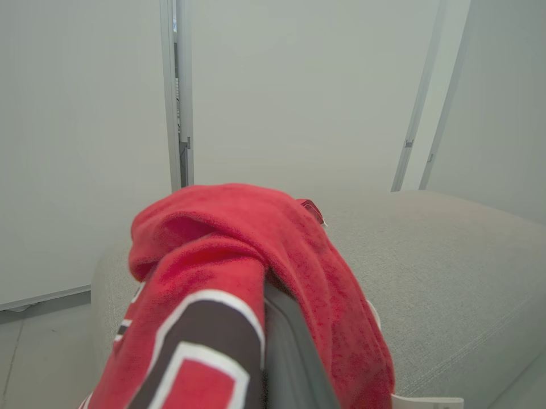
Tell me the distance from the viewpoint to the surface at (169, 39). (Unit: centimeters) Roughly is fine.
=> Roughly 67 cm.
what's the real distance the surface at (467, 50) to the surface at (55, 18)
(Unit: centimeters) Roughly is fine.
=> Roughly 110 cm.
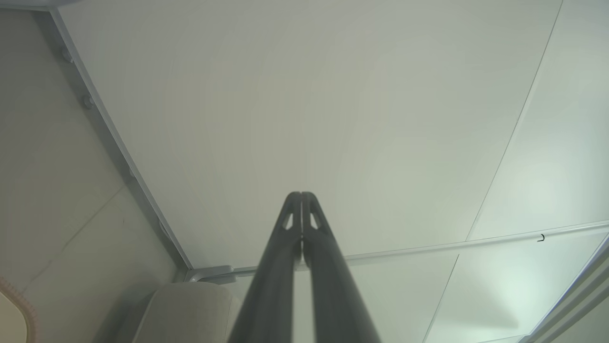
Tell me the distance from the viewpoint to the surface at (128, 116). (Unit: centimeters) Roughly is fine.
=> Roughly 57 cm.
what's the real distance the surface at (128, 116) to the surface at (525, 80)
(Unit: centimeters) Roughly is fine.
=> Roughly 96 cm.
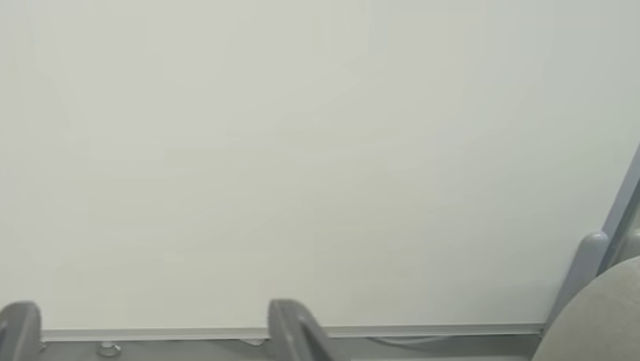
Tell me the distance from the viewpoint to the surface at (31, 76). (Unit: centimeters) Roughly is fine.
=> Roughly 56 cm.
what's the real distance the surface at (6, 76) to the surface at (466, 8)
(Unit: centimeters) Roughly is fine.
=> Roughly 51 cm.
